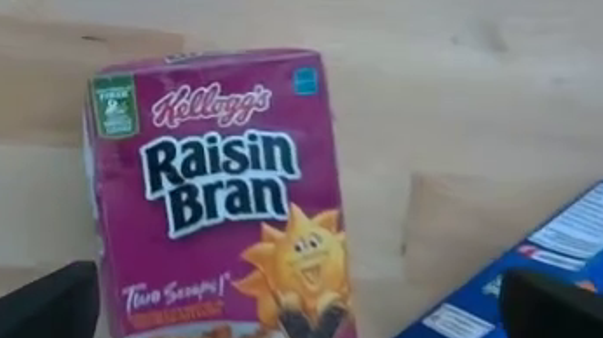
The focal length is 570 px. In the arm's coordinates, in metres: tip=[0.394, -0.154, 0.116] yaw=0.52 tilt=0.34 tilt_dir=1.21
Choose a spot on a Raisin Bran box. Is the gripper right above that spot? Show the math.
Raisin Bran box: pixel (220, 253)
Where the gripper would land: (230, 225)
Offset right in the picture: about -0.004 m
Offset up in the picture: about -0.008 m
Picture right, in the arm's axes = (cos(yaw), sin(yaw)) = (cos(0.52), sin(0.52)) = (0.868, 0.497)
Picture up, in the arm's axes = (-sin(yaw), cos(yaw)) = (-0.497, 0.868)
Move = offset right * picture right + offset up * picture up = -0.004 * (0.868, 0.497) + (-0.008) * (-0.497, 0.868) = (0.001, -0.009) m
Goal = tip + move = (0.394, -0.154) + (0.001, -0.009) = (0.395, -0.163) m
Length of the move = sqrt(0.001^2 + (-0.009)^2) = 0.009 m
Lined up (within 0.02 m)? 0.009 < 0.02, so yes
